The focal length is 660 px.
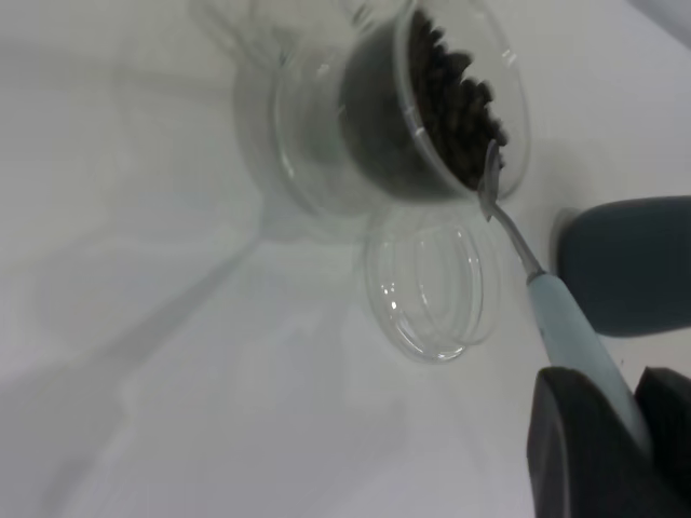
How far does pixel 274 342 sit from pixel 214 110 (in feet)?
0.32

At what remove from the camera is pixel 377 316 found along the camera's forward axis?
1.041ft

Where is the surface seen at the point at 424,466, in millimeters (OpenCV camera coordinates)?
(35, 98, 324)

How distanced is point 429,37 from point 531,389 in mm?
238

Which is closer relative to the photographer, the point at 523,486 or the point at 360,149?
the point at 360,149

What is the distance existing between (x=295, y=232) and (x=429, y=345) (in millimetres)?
101

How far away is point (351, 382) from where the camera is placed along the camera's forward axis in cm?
29.7

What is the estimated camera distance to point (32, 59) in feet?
0.72

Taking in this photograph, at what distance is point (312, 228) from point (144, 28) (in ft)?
0.34

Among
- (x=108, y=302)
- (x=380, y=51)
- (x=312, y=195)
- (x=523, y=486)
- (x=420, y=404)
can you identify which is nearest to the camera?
(x=108, y=302)

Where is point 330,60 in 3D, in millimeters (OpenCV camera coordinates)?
(-11, -101, 325)

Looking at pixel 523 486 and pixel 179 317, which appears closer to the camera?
pixel 179 317

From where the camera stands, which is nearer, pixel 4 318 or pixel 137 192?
pixel 4 318

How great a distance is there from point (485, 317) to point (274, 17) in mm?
199

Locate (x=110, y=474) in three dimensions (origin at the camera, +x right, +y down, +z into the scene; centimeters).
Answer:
(-7.7, 6.6, 21.3)

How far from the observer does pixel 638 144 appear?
61.7cm

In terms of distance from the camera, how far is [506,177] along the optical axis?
0.28 metres

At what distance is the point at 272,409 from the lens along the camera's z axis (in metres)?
0.26

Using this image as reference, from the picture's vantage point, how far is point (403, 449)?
315 mm

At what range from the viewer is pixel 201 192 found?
0.843 ft

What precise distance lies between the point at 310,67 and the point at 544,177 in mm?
220

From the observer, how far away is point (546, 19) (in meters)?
0.51

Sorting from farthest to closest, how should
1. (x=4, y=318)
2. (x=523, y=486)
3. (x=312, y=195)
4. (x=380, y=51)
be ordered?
1. (x=523, y=486)
2. (x=312, y=195)
3. (x=380, y=51)
4. (x=4, y=318)
